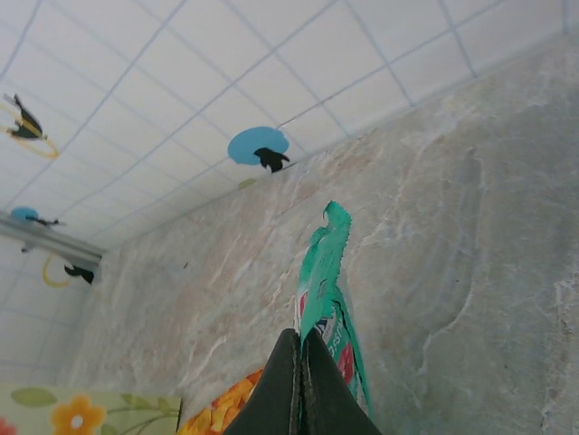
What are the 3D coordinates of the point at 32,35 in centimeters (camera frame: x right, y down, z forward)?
(-25.2, -17.6, 33.9)

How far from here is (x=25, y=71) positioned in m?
0.377

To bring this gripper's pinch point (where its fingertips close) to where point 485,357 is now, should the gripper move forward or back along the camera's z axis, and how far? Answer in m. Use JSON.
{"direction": "forward", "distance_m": 0.110}

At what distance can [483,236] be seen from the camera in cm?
23.6

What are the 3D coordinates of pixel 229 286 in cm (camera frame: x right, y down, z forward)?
(-7.3, 7.9, 40.6)

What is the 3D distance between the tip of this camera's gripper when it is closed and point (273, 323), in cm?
24.7

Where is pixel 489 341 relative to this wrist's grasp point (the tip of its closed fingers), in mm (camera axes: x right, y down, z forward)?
(114, 38, 112)

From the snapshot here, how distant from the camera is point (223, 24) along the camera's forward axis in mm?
309

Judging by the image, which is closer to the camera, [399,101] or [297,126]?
[399,101]

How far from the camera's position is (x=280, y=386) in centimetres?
6.4

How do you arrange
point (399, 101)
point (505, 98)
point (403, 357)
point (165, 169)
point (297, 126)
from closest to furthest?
1. point (403, 357)
2. point (505, 98)
3. point (399, 101)
4. point (297, 126)
5. point (165, 169)

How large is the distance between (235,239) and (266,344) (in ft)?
0.495

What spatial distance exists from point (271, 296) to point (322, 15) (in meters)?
0.256

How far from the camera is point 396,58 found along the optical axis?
1.047 ft

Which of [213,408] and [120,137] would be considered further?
[120,137]

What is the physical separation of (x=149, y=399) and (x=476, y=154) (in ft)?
1.240

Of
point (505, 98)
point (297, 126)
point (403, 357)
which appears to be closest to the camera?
point (403, 357)

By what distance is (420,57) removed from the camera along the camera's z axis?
31.6 cm

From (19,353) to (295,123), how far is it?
2.294ft

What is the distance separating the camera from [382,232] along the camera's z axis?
29.4cm

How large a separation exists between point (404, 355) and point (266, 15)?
28.8 cm

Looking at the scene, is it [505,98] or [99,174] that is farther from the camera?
[99,174]

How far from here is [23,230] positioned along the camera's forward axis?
0.704 m

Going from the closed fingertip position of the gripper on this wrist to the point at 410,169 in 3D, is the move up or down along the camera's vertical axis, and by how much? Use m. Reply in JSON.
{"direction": "up", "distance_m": 0.077}

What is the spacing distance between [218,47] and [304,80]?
0.285ft

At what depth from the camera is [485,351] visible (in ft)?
0.677

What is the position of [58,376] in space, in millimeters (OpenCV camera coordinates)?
(-430, 290, 641)
